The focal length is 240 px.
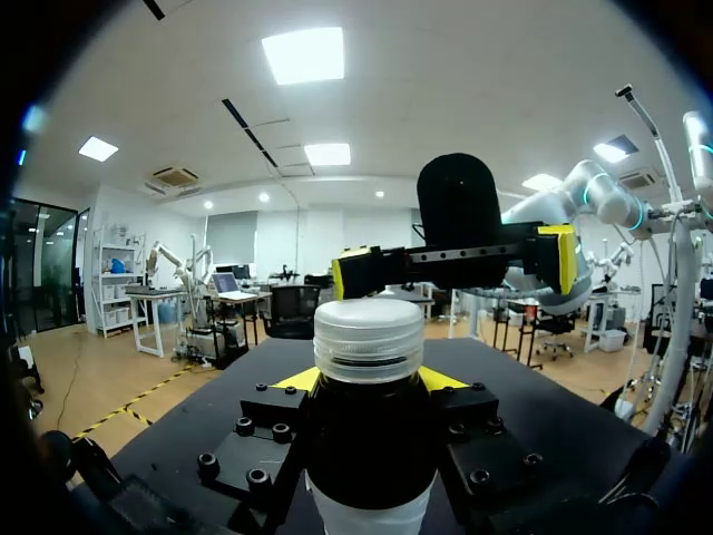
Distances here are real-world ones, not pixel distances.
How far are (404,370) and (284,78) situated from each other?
5.537ft

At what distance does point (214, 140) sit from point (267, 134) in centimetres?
55.1

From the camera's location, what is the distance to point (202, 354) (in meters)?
1.631

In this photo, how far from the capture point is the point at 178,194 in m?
2.531

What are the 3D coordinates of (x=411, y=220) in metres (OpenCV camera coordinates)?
(0.760, -0.867, 3.621)

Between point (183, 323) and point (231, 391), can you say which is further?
point (183, 323)

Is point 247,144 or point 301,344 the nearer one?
point 301,344

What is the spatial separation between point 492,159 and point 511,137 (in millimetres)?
497

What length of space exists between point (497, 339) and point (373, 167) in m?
3.049

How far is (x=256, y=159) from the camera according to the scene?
7.072ft

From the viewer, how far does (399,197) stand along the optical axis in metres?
3.315

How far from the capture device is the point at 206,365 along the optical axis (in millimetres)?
1637

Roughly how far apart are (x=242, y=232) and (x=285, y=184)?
1.297 metres

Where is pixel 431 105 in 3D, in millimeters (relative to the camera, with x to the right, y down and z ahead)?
(532, -1326, 1442)

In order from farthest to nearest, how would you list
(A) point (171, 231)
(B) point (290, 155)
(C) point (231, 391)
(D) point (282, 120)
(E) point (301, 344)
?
(A) point (171, 231) > (B) point (290, 155) > (D) point (282, 120) > (E) point (301, 344) > (C) point (231, 391)

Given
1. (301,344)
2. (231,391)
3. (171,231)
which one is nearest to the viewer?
(231,391)

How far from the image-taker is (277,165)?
2338mm

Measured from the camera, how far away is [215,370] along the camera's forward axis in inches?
64.12

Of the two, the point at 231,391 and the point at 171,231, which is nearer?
the point at 231,391

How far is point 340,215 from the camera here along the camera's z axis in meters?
3.536

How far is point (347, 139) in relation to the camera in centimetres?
197.8

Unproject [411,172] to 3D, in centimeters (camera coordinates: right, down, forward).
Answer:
(59.1, -126.5, 267.6)

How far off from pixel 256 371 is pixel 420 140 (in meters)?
2.302
